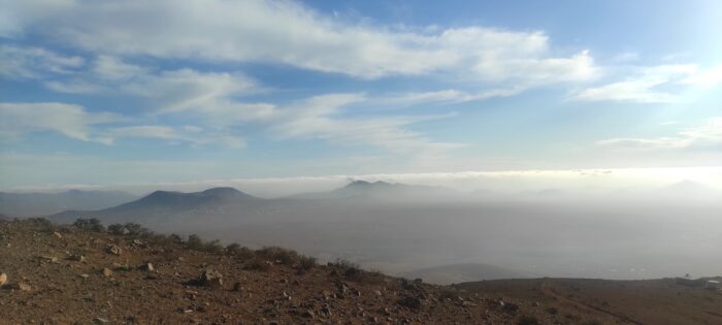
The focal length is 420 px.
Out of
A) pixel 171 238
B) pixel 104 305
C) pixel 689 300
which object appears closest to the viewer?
pixel 104 305

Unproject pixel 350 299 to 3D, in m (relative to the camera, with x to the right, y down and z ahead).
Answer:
(-0.34, 4.30, 13.01)

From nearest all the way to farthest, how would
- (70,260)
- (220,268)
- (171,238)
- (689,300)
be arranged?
1. (70,260)
2. (220,268)
3. (171,238)
4. (689,300)

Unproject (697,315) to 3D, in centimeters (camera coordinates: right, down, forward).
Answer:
(1983, 899, 2445)

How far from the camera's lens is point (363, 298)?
13367mm

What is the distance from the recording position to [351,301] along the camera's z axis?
505 inches

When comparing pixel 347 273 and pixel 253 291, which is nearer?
pixel 253 291

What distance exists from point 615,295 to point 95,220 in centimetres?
3286

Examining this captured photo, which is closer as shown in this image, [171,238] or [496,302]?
[496,302]

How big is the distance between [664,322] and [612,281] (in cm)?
1775

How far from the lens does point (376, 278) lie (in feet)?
55.2

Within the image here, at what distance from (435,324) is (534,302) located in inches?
388

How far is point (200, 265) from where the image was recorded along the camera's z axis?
582 inches

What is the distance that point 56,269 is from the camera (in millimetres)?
11047

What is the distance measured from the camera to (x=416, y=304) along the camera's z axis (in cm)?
1355

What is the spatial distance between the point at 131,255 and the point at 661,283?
4360 cm

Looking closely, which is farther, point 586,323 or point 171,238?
point 171,238

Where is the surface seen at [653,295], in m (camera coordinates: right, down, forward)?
(20.73, 9.43, 29.44)

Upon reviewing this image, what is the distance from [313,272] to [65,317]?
9269 mm

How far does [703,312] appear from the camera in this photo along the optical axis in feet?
83.2

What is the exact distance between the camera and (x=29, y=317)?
26.2ft

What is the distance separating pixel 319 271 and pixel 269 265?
203 centimetres

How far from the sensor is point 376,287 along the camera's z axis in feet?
50.6
